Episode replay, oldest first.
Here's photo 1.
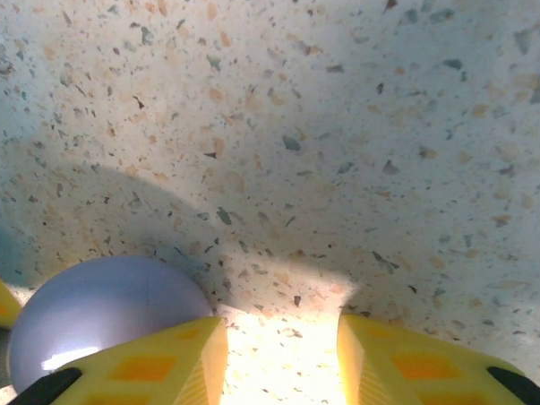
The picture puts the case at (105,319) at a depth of 80 mm.
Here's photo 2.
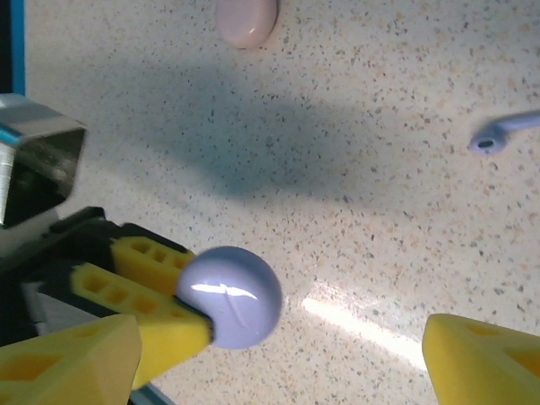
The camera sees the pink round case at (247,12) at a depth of 235 mm.
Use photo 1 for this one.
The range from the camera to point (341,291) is 87 mm.
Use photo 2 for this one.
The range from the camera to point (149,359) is 143 mm.
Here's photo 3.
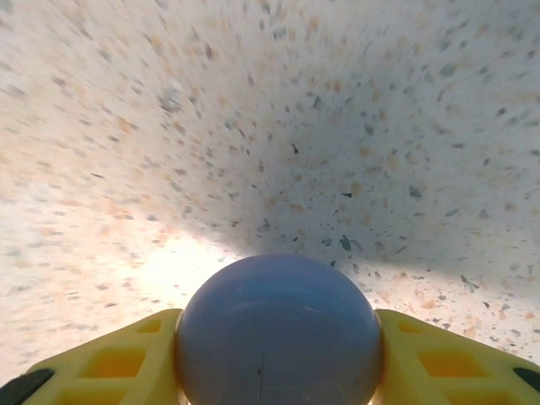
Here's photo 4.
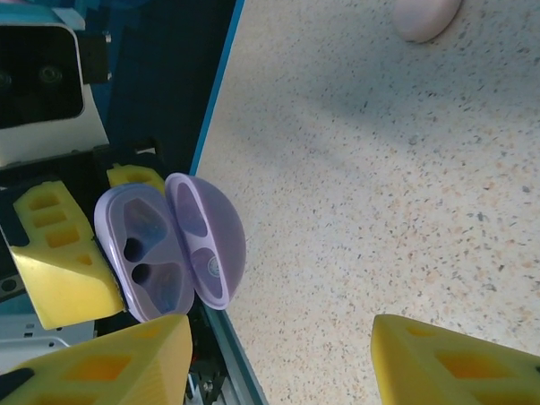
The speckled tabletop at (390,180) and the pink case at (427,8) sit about 115 mm from each other.
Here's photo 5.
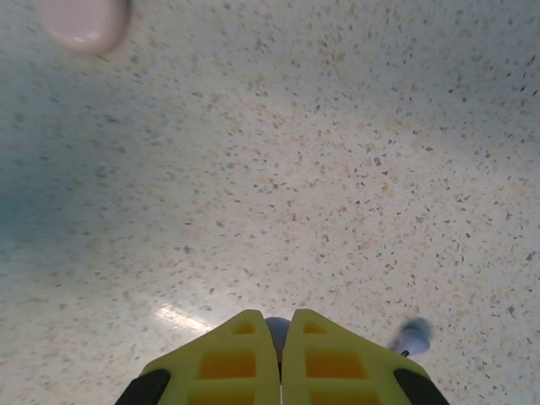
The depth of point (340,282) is 205 mm.
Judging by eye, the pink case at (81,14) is 189 mm from the camera.
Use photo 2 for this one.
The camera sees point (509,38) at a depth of 167 mm.
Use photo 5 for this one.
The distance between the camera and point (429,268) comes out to 197 mm.
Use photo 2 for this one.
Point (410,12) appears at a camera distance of 193 mm.
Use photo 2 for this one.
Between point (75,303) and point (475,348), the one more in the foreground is point (475,348).
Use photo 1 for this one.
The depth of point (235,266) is 95 mm.
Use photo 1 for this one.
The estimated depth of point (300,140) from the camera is 75 mm.
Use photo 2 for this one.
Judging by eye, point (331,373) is 246 mm from the camera.
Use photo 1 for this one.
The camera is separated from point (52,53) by 87 mm.
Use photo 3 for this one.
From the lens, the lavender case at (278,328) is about 73 mm away.
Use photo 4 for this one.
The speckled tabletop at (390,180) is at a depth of 254 mm.
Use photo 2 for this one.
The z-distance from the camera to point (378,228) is 216 mm.
